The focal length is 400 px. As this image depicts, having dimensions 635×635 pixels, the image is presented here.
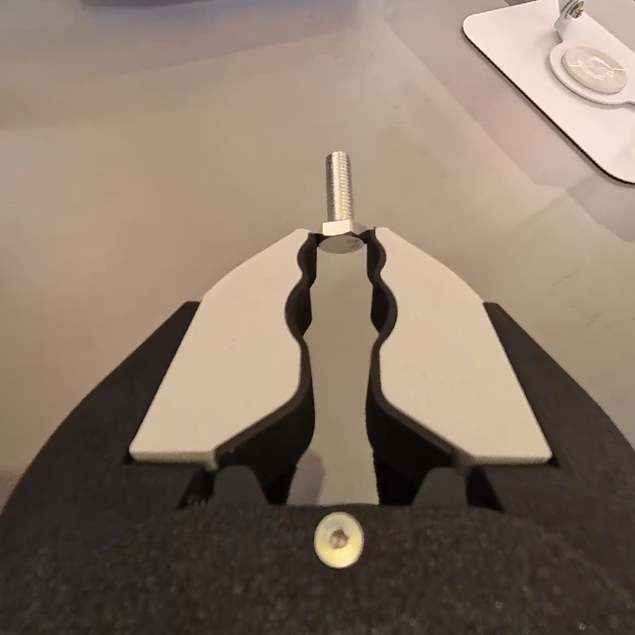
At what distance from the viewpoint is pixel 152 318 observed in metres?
0.21

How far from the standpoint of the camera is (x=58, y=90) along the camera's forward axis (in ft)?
0.86

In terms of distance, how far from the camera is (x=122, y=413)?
0.243 ft

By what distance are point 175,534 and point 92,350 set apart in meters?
0.18

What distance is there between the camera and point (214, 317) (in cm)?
9.2

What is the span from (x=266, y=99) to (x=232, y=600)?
0.30 m

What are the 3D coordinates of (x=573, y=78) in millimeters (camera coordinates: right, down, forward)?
(233, -217, 320)

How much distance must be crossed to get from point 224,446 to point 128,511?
0.01 meters

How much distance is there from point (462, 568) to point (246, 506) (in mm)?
29

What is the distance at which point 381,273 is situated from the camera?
0.338ft

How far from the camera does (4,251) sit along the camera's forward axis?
0.720 ft

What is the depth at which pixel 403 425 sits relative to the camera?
70mm

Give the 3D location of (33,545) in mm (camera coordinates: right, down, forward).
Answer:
(-37, 29, 59)

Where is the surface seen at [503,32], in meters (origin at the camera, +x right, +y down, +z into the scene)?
(0.182, -0.278, 0.341)

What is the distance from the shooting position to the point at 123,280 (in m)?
0.22

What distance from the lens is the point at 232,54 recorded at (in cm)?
29.3
